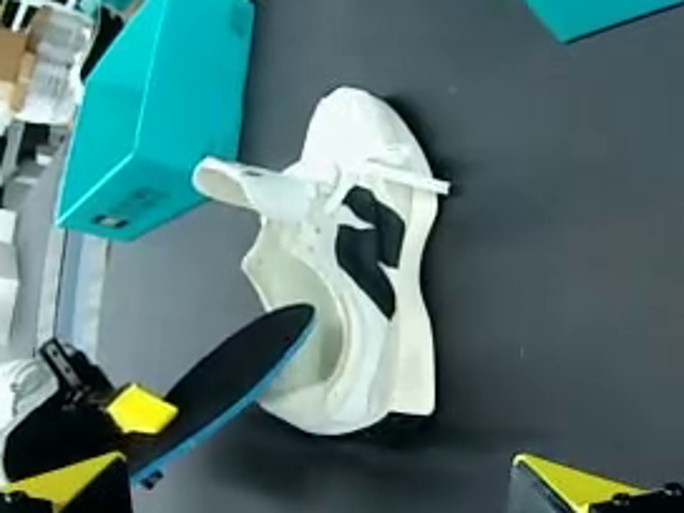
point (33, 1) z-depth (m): 3.249
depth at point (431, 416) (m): 0.375
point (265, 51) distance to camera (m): 0.657
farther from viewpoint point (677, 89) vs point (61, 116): point (61, 116)
